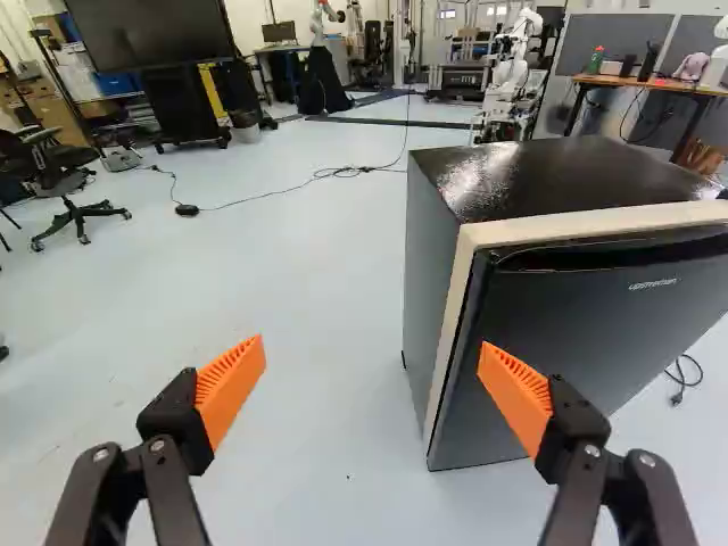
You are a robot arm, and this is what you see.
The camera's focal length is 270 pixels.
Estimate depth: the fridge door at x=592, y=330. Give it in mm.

The fridge door at x=592, y=330 sits about 412mm away.

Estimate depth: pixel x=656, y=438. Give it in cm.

Approximately 86.1cm.

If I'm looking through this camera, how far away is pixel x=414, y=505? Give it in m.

Maybe 0.763m.

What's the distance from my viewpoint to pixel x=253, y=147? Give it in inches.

I'd say 146.0in.

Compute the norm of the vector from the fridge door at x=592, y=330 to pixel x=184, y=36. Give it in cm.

Straight line: 411.3cm.

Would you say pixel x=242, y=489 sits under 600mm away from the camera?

No.

